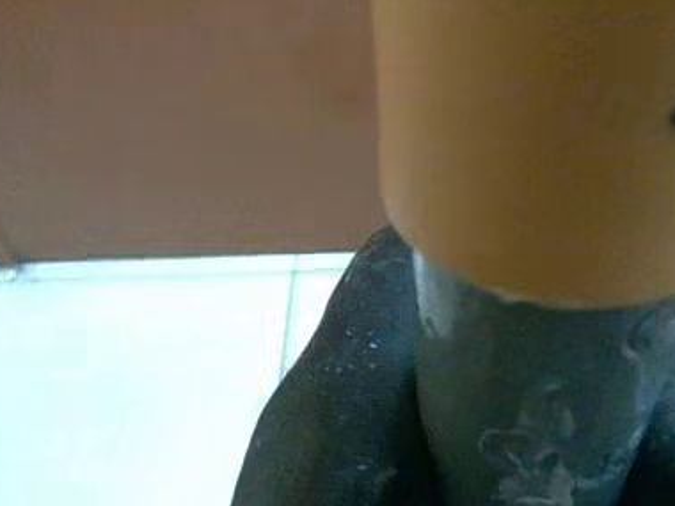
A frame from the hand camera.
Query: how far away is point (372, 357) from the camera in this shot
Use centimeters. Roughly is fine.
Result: Roughly 7 cm.
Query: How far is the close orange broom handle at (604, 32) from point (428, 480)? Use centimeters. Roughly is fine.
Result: It's about 4 cm.
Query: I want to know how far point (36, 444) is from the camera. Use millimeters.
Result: I'd say 910 mm.
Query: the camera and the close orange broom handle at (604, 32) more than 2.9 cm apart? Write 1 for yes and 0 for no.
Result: 1
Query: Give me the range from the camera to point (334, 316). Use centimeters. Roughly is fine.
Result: 7 cm.
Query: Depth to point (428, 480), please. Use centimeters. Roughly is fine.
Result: Around 7 cm.
